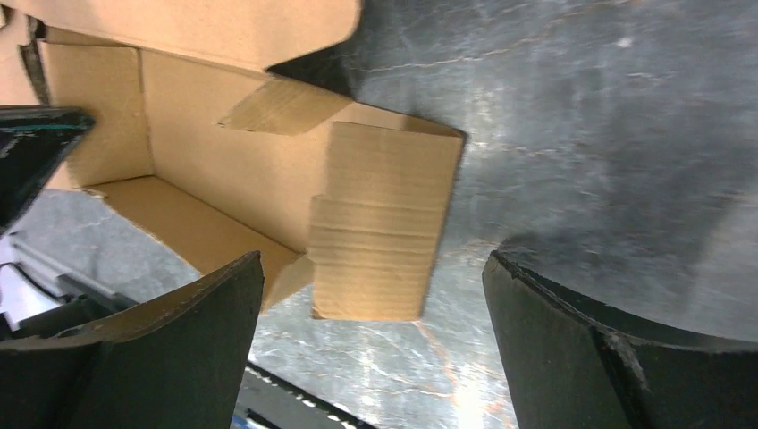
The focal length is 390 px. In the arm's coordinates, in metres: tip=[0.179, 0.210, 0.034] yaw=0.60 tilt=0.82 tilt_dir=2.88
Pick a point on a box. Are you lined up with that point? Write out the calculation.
Box: at (243, 161)
Going straight down, the gripper lands at: (385, 252)
Gap right in the image ≈ -0.108 m
Gap up in the image ≈ 0.025 m
Image right, in the arm's axes = (cos(yaw), sin(yaw)) = (cos(0.60), sin(0.60)) = (0.825, 0.565)
Image up, in the arm's axes = (-sin(yaw), cos(yaw)) = (-0.565, 0.825)
Move = gap right × image right + gap up × image up = -0.108 × (0.825, 0.565) + 0.025 × (-0.565, 0.825) = (-0.103, -0.040) m
New position = tip + move = (0.179, 0.210) + (-0.103, -0.040) = (0.076, 0.170) m
Distance to move = √((-0.103)² + (-0.040)²) = 0.110 m
Lined up (within 0.02 m)? 0.110 ≥ 0.02, so no
